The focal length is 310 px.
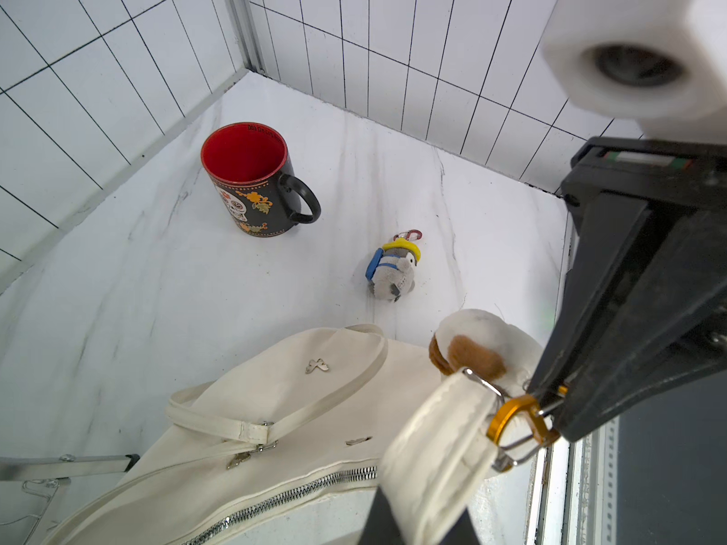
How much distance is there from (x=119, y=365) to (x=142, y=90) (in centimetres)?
39.2

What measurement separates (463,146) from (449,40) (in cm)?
18.2

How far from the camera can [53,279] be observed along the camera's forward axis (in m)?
0.45

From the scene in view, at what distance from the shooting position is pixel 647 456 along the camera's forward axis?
0.35m

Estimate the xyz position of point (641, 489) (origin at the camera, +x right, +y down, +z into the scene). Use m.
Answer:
(0.349, 0.257, 0.336)

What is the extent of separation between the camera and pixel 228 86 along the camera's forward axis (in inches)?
24.92

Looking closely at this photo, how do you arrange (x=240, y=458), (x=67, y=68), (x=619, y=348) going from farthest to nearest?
(x=67, y=68) > (x=240, y=458) > (x=619, y=348)

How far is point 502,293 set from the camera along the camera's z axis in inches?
17.82

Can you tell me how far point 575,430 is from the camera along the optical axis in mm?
94

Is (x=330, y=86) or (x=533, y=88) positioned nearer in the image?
(x=533, y=88)

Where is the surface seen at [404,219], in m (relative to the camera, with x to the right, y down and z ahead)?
(0.073, -0.083, 0.509)

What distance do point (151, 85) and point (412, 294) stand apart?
51.5 centimetres

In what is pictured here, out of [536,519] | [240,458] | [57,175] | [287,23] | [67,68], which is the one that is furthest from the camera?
[287,23]

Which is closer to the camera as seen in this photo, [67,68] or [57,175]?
[67,68]

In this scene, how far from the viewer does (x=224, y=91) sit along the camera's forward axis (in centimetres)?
62.5

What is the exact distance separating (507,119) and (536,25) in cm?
13.7

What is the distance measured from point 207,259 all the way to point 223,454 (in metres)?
0.28

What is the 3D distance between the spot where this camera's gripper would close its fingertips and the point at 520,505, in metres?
0.36

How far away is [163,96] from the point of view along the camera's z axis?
22.07 inches

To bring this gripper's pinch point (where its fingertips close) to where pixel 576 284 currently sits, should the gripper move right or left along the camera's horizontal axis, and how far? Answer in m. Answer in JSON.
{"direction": "right", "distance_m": 0.067}

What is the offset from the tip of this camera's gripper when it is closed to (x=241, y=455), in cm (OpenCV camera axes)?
(-10.8, 8.4, 16.2)

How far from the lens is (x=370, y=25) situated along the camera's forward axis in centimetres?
52.3

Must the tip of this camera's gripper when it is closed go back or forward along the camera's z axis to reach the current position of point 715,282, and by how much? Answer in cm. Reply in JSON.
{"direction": "back", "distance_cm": 2.4}

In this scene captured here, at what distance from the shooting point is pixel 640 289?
0.283 ft

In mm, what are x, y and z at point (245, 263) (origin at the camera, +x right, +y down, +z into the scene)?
(-163, -12, 465)

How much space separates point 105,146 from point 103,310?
0.24 m

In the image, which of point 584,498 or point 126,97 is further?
point 126,97
